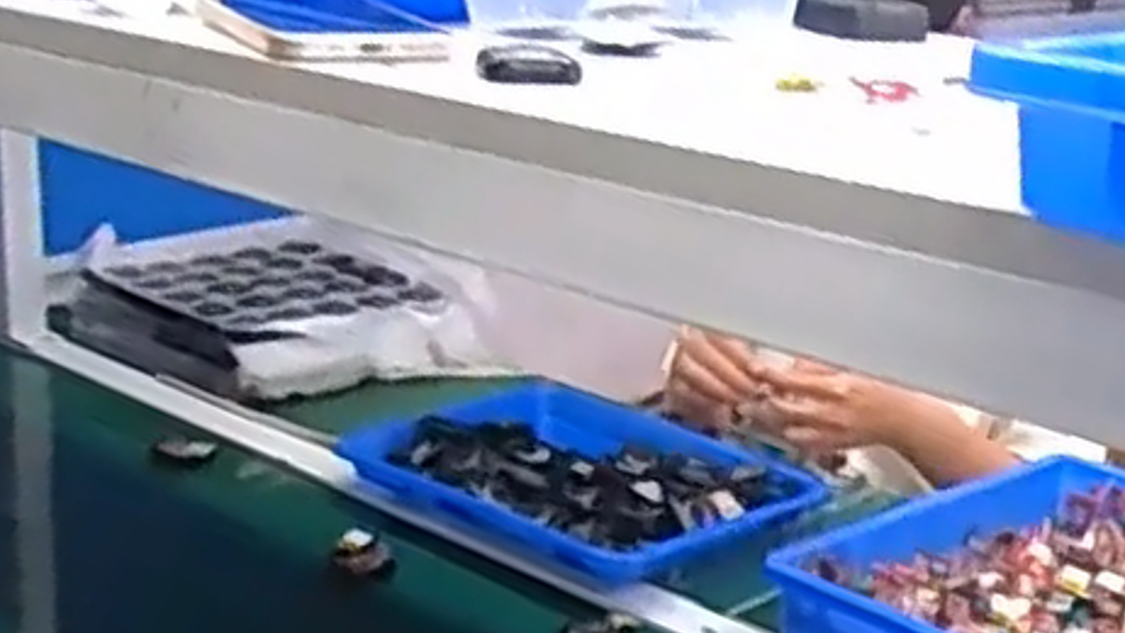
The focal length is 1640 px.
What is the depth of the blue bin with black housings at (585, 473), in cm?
125.6
